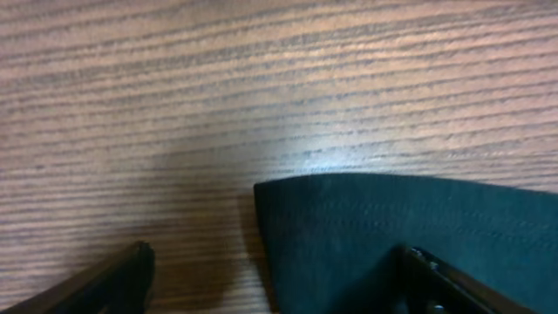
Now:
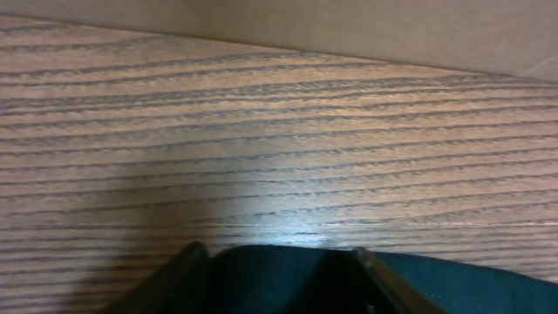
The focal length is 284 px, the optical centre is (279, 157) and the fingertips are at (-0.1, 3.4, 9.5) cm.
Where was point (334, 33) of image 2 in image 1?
out of view
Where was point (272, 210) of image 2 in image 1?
[319, 148]
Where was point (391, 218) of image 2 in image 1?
[431, 151]
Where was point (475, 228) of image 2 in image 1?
[517, 157]
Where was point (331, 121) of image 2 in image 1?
[369, 64]
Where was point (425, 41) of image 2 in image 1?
out of view
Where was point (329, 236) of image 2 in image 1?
[372, 169]
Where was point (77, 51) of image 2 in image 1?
[135, 20]
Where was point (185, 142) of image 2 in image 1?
[237, 94]
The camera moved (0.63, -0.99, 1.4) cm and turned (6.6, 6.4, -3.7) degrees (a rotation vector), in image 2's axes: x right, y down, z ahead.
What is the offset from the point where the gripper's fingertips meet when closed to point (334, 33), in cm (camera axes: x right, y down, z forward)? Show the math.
In image 1: out of view, so can't triangulate
Estimated depth ≈ 12.7 cm
Right of the camera = (x - centre x) * depth / focal length = (334 - 279) * 12.7 / 284 = 2.5 cm
Down from the camera = (y - centre y) * depth / focal length = (33 - 157) * 12.7 / 284 = -5.5 cm
Offset = (right, down, depth) - fingertips = (2.5, -5.5, 12.7) - (-0.1, 3.4, 9.5) = (2.6, -8.9, 3.2) cm
If I closed now, would that point be between the fingertips? no
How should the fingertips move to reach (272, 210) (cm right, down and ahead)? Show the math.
In image 1: (319, 148)
Lens distortion: small
With the camera's turn undone = (319, 148) rotated by (-6.6, -6.4, 3.7) degrees = (287, 182)
Disparity in y = 182 - 210 = -28 px
Pixels from centre = 182 - 157 = 25 px
Depth = (focal length * move down - pixels from centre * move ahead) / disparity = (284 * (-0.99) - 25 * 1.4) / (-28) = (-281.16 - 35) / (-28) = -316.16 / (-28) = 11.3 cm
Right of the camera = (x - centre x) * depth / focal length = (272 - 279) * 11.3 / 284 = -0.3 cm
Down from the camera = (y - centre y) * depth / focal length = (210 - 157) * 11.3 / 284 = 2.1 cm
Offset = (right, down, depth) - fingertips = (-0.3, 2.1, 11.3) - (-0.1, 3.4, 9.5) = (-0.2, -1.3, 1.8) cm
If I closed now, would that point be between the fingertips? no
